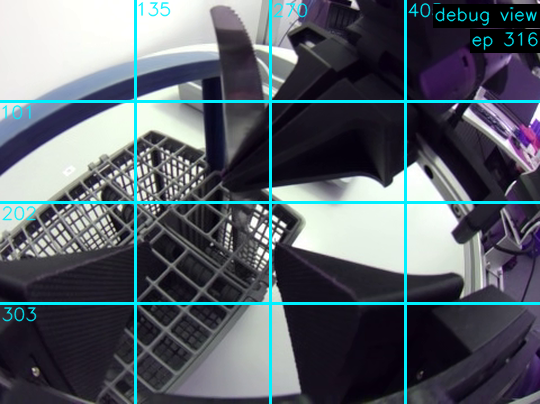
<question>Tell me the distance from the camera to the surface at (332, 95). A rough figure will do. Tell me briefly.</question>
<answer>That's 4 inches.</answer>
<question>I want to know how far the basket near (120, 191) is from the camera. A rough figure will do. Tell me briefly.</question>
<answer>It's roughly 6 inches from the lens.</answer>
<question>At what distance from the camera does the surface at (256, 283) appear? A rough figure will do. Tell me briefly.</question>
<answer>That's 5 inches.</answer>
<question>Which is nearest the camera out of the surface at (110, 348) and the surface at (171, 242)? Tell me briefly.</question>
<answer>The surface at (110, 348) is closer to the camera.</answer>
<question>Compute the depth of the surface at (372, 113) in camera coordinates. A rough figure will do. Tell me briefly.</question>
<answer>The camera is 3 inches from the surface at (372, 113).</answer>
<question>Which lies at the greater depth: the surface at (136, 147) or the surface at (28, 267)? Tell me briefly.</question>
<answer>The surface at (136, 147) is deeper.</answer>
